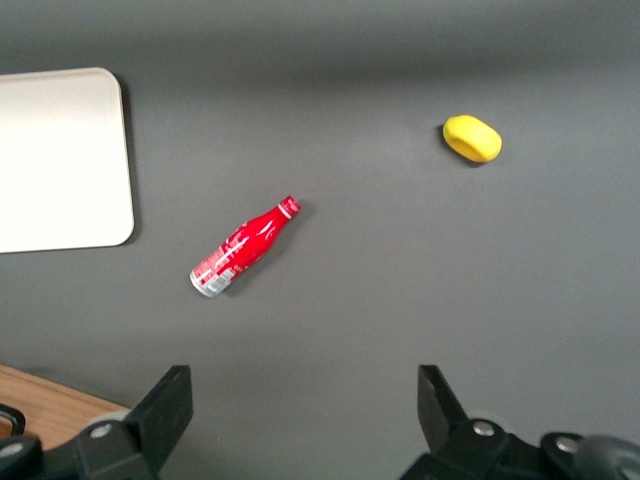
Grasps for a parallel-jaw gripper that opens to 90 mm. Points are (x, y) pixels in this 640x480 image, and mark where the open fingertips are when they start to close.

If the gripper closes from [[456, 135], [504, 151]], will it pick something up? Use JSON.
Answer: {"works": false, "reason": "finger_hits_object"}

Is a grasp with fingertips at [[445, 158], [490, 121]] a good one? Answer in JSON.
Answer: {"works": true}

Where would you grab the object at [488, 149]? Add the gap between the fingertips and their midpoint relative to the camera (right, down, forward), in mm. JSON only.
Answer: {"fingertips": [[454, 114], [487, 165]], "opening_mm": 90, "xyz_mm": [216, -149, 567]}

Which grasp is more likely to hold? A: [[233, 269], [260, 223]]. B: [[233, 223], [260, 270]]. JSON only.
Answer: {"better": "B", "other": "too_narrow"}

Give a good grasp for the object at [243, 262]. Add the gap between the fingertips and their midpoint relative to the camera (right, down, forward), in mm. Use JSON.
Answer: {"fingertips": [[233, 226], [265, 262]], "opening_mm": 72, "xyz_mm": [-110, 6, 568]}

